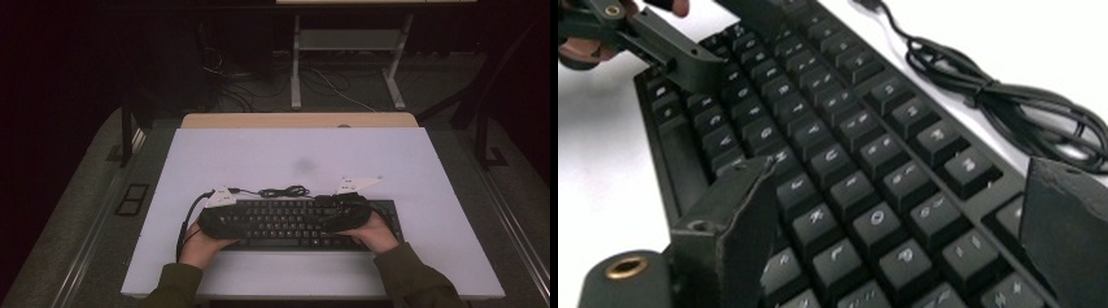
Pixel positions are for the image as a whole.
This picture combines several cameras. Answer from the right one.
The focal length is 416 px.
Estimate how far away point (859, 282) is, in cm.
13.9
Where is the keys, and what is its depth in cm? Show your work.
Position in the image: (878, 151)
Opposite edges: (864, 167), (897, 144)
Span in pixels = sqrt((897 - 864)^2 + (167 - 144)^2) = 40 px
Actual span: about 1.6 cm
Depth = focal length * actual span / span in pixels = 416 * 1.6 / 40 = 16.6 cm
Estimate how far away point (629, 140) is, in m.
0.244
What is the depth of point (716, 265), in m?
0.063
